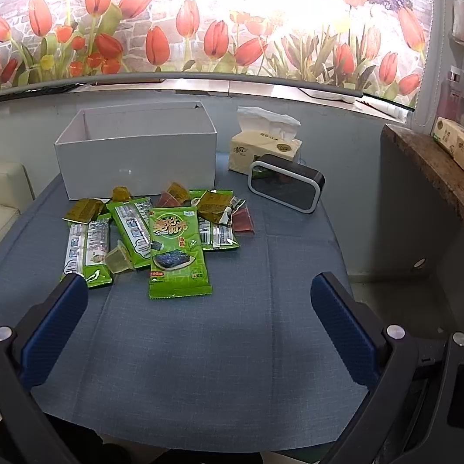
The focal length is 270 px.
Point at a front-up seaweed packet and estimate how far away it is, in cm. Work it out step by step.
Location: (178, 269)
Edges: (151, 253), (202, 251)
Size in pixels = sqrt((202 - 151)^2 + (253 - 251)^2) = 51 px
Physical size: about 6.7 cm
Distance from the camera = focal length * physical size / size in pixels = 270 * 6.7 / 51 = 35.5 cm
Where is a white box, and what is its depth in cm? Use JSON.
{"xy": [142, 147], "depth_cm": 44.1}
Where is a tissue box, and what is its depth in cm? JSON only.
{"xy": [249, 146], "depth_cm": 51.8}
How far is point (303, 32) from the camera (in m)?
0.505
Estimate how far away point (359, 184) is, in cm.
73.7
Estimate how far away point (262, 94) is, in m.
0.647
